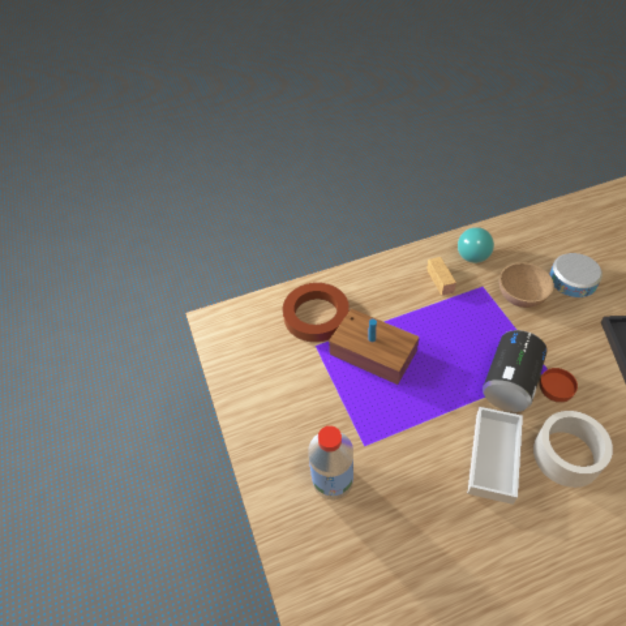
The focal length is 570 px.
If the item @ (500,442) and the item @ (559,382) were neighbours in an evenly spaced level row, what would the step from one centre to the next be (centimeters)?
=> 16.7
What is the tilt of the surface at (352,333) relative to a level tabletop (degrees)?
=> 0
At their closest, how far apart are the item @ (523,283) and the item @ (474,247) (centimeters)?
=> 4.1
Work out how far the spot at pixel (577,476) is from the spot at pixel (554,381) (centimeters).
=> 17.6
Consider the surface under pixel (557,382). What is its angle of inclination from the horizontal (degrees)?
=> 0
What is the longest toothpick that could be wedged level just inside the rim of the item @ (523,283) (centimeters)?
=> 8.7
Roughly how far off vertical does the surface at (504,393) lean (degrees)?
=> 0
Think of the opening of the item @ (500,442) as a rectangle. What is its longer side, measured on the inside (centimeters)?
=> 12.0
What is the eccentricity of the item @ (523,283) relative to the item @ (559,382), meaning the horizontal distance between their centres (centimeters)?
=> 19.5
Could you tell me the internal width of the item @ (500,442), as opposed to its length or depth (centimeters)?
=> 5.6
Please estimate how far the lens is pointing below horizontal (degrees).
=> 51
